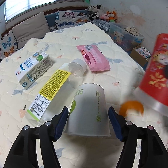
(1) Tell me the distance from the viewpoint to the milk carton seen at 34,70.
A. 3.3 in
B. 6.7 in
C. 13.8 in
Solution: B.
(2) Distance of the cardboard box seen at 141,54 from the lens?
A. 27.1 in
B. 108.2 in
C. 54.1 in
D. 13.6 in
Solution: A.
(3) Does the pink wrapper seen at 94,58 lie beyond 4 in of the camera?
A. No
B. Yes
Solution: B.
(4) Estimate the distance from the camera to the white paper cup seen at 89,112.
A. 9.8 in
B. 3.8 in
C. 6.1 in
D. 15.7 in
Solution: B.
(5) Checking: how far is the pink wrapper seen at 94,58 from the milk carton seen at 34,70?
A. 12.4 in
B. 3.1 in
C. 24.9 in
D. 6.2 in
Solution: D.
(6) For my depth test, please say which of the surface at 75,100 and the surface at 86,136 is the farther object.
A. the surface at 75,100
B. the surface at 86,136
Solution: A.
(7) How far back from the lens is the surface at 36,90?
A. 3.4 in
B. 4.8 in
C. 9.9 in
D. 6.9 in
Solution: D.
(8) Which one is farther, camera-wise: the surface at 80,46 or the surface at 64,75?
A. the surface at 80,46
B. the surface at 64,75
Solution: A.
